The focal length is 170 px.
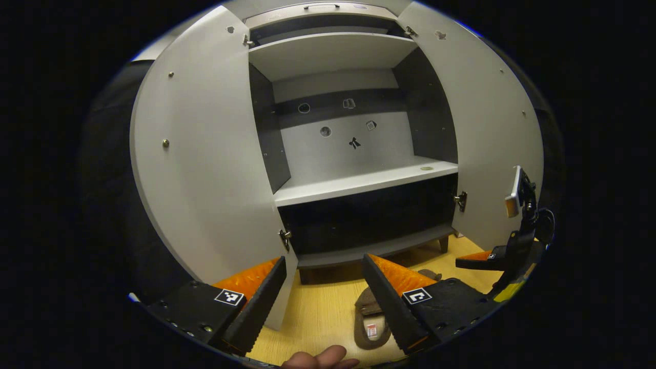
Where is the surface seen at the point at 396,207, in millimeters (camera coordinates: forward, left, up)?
(540, -248, -87)

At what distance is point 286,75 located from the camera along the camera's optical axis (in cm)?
42.1

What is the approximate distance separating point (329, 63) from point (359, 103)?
194 millimetres

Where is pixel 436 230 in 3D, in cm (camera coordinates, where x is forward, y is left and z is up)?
(36.1, -29.9, -13.9)

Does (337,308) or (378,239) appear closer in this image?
(337,308)

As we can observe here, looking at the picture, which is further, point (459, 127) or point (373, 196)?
point (373, 196)

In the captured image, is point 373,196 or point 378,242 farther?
point 373,196

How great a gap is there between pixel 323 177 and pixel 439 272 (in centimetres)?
51.1

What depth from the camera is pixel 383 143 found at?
0.532m

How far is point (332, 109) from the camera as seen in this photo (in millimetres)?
497

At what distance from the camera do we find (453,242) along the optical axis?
402 millimetres

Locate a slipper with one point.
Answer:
(366, 328)

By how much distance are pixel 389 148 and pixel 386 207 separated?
9.42 inches

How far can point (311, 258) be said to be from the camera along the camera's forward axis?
392 millimetres

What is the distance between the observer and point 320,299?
0.337m

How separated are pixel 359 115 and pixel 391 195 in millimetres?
333

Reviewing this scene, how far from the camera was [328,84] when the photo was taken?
0.468 meters

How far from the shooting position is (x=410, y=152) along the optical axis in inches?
21.16
